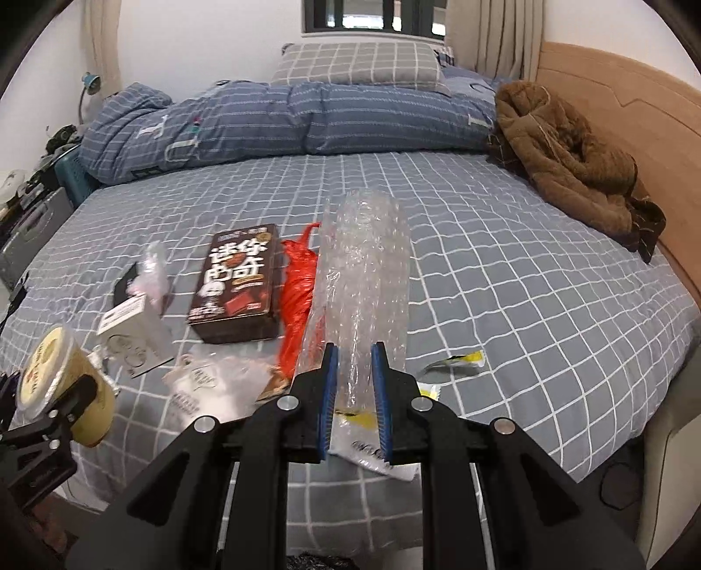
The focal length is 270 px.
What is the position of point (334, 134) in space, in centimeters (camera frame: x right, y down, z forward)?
(-6.4, -43.0, 68.0)

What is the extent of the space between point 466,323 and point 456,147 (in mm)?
723

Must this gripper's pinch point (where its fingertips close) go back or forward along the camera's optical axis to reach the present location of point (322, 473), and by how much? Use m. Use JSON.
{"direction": "forward", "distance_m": 0.048}

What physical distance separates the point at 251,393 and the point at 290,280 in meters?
0.12

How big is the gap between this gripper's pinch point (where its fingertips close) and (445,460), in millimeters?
80

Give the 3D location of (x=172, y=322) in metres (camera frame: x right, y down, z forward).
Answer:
(-0.230, 0.046, 0.279)

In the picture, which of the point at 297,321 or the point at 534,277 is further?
the point at 534,277

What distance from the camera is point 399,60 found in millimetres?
680

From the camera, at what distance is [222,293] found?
0.833 ft

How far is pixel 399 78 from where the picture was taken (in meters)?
0.67

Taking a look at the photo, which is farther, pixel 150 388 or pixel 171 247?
pixel 171 247

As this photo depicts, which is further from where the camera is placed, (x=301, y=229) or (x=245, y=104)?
(x=245, y=104)

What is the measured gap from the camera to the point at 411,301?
314 mm

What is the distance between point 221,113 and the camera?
606 mm

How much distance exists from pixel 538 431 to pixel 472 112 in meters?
0.89

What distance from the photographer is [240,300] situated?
248 millimetres

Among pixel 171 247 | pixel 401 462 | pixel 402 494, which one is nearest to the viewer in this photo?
pixel 401 462

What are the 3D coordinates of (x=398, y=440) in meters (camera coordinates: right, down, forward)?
(0.011, 0.041, 0.063)

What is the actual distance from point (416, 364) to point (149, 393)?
0.28m

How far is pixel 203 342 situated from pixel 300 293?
0.426ft

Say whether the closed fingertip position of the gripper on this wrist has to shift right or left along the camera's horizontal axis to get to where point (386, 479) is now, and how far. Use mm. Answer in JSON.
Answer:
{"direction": "right", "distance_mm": 23}

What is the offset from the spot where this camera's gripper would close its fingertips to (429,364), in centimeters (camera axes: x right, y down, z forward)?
(7.0, 4.0, 12.1)

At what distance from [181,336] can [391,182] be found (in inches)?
20.18

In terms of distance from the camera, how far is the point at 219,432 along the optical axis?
0.198 ft

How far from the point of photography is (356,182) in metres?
0.58

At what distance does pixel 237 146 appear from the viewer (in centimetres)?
66.8

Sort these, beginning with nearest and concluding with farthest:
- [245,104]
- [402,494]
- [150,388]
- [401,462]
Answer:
[401,462], [402,494], [150,388], [245,104]
